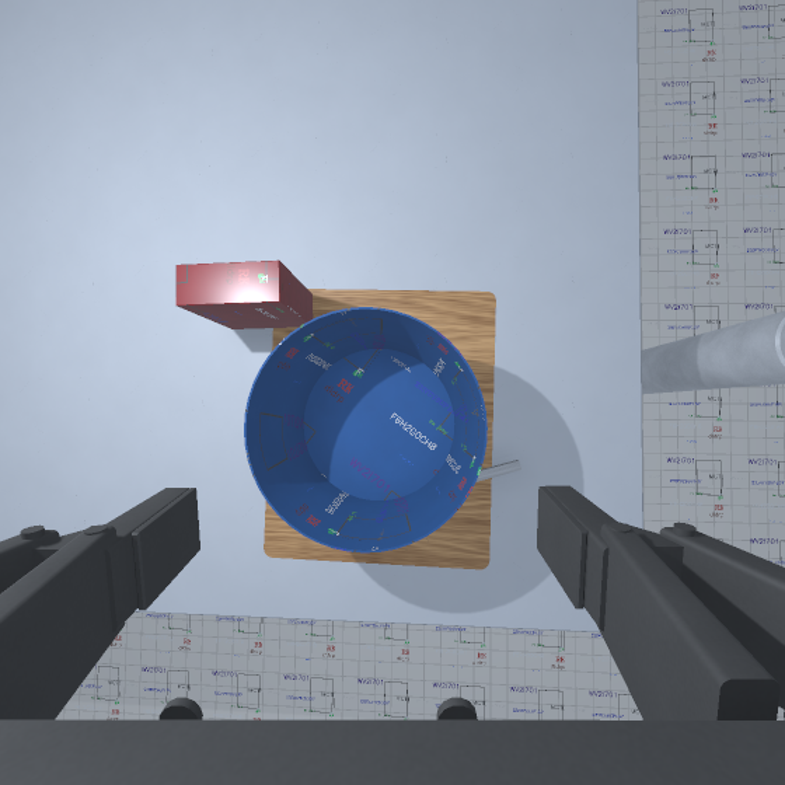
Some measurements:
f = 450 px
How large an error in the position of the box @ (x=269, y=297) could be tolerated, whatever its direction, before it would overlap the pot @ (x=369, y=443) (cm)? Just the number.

3.5

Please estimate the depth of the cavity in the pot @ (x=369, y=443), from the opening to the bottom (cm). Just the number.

13.6

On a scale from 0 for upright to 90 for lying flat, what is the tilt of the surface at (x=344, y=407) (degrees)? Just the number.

90

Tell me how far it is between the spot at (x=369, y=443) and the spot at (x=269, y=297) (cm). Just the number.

21.6

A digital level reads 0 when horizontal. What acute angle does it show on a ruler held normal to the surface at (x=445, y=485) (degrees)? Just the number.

9

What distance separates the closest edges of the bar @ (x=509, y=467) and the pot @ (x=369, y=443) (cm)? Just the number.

2.3

